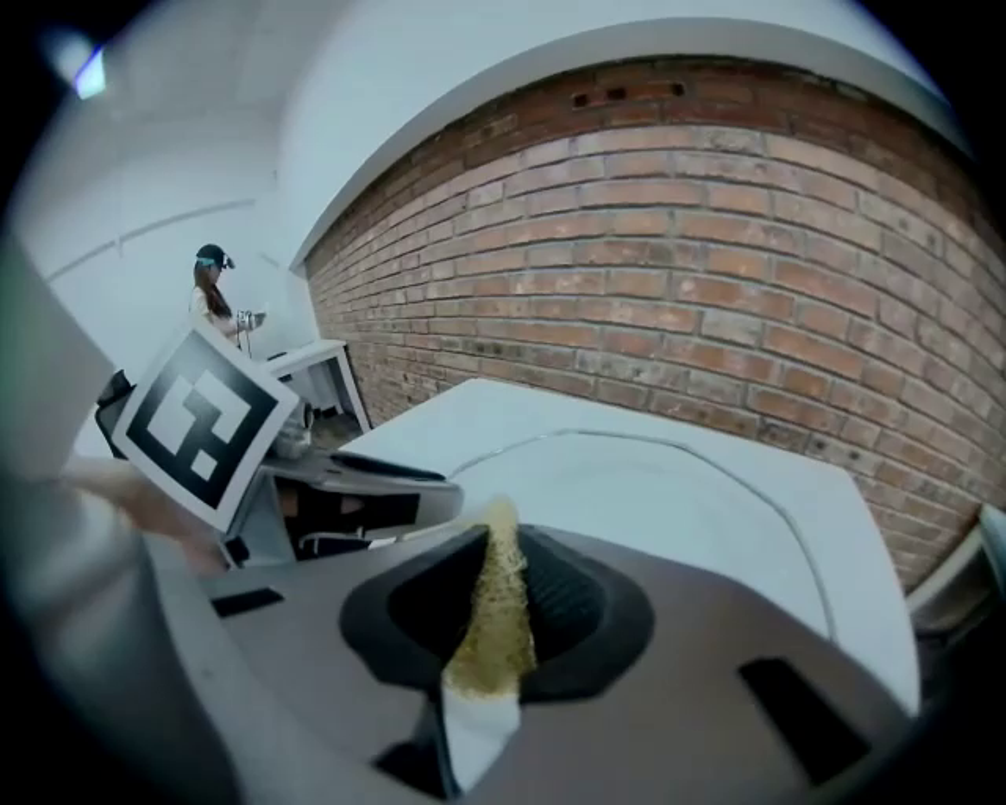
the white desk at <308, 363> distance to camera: 1186mm
